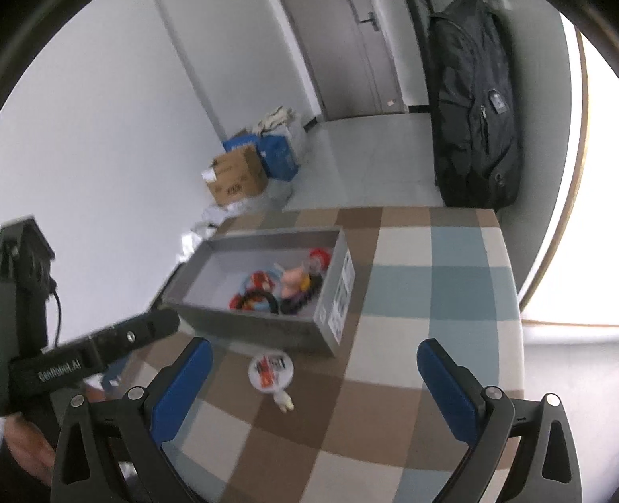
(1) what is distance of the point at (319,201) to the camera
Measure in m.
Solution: Around 1.186 meters.
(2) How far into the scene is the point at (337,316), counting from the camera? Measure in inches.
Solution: Around 7.7 inches.
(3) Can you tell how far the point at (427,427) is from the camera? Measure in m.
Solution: Close to 0.124 meters.
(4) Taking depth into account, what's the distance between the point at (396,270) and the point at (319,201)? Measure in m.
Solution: Somewhere around 0.984 meters.
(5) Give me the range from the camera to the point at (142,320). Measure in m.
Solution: 0.119 meters or so.
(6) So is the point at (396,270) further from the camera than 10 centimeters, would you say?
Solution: Yes.
